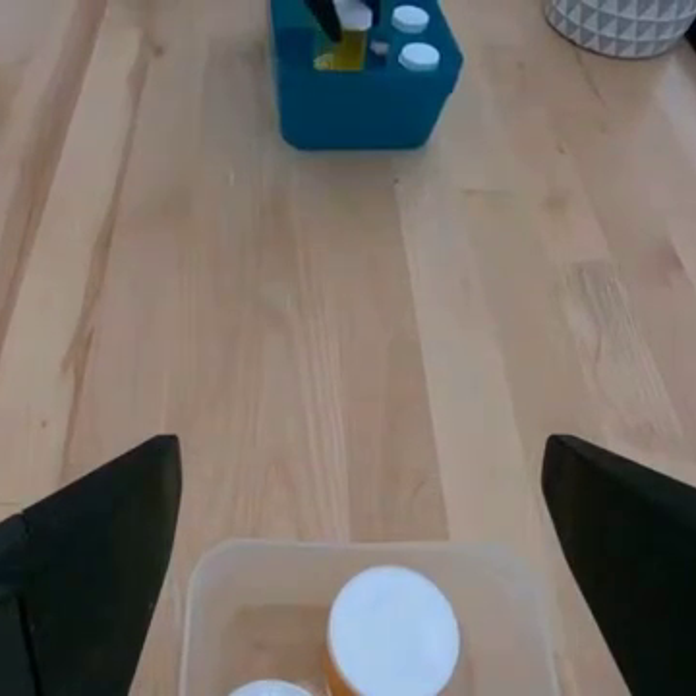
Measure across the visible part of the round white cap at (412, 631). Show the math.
Real span ≈ 4.4 cm
Edge pixels: (329, 631), (457, 631)
Span in the image = 457 − 329 = 128 px
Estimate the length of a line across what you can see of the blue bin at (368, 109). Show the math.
Real span ≈ 12.1 cm
Edge pixels: (275, 75), (459, 75)
Span in the image = 459 − 275 = 184 px
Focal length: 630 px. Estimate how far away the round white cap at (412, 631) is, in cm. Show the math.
Distance = focal length × real span / span in the image = 630 × 4.4 / 128 = 21.7 cm
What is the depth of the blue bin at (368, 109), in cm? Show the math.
Distance = focal length × real span / span in the image = 630 × 12.1 / 184 = 41.4 cm
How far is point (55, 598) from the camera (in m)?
0.064
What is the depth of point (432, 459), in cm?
32.0
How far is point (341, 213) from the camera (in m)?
0.417
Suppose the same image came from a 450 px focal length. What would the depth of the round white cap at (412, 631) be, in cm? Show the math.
Distance = focal length × real span / span in the image = 450 × 4.4 / 128 = 15.5 cm
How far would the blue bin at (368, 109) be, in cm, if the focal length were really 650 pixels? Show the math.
Distance = focal length × real span / span in the image = 650 × 12.1 / 184 = 42.7 cm
